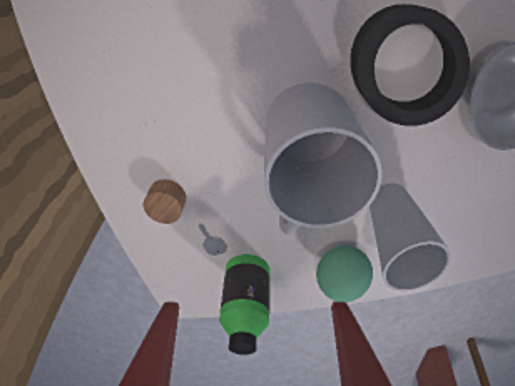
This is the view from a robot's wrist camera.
**Forward distance along the gripper's axis, fingertips to the ball near (345, 273) in mm? Number only.**
145

**If the gripper moves 180 millimeters in the direction it points, is it still short of the cup near (402, 234), or not?**
no

**How far sideways must you move the gripper to be aligned with the key near (213, 243) in mm?**
left: 49

